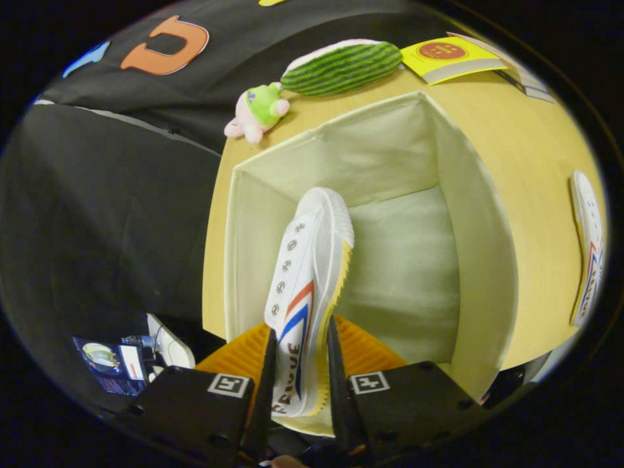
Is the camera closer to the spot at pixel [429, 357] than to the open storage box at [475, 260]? no
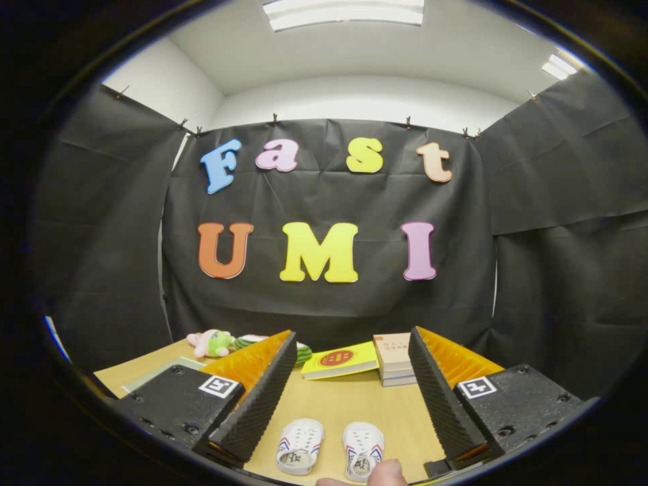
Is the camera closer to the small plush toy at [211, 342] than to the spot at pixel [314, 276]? yes
